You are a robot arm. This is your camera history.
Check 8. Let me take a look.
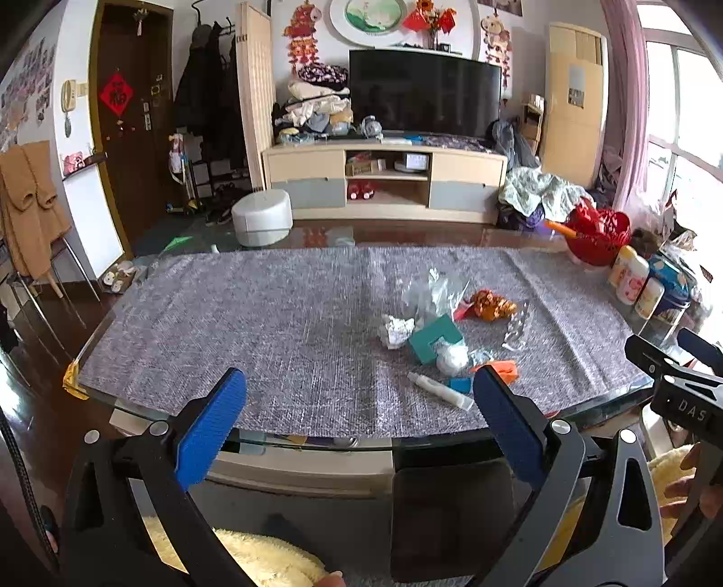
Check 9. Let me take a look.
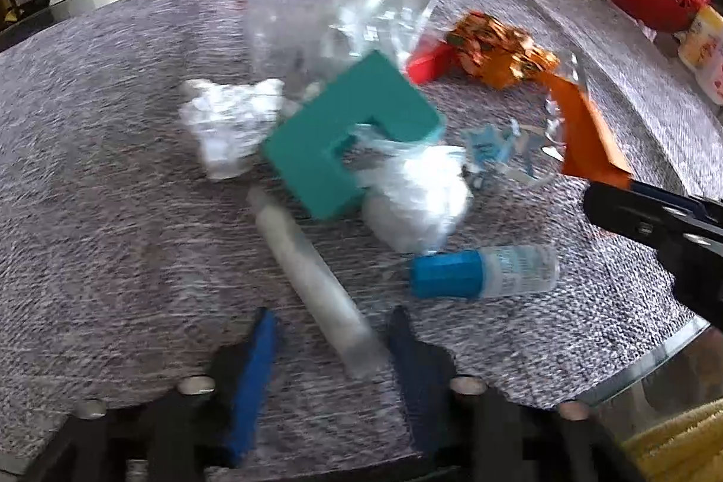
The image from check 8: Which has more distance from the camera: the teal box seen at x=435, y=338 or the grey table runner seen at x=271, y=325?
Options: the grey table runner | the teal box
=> the grey table runner
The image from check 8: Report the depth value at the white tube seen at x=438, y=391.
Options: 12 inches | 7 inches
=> 12 inches
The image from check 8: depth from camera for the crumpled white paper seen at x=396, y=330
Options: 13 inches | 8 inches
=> 13 inches
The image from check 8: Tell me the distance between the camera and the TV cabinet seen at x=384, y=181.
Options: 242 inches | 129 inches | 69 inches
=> 69 inches
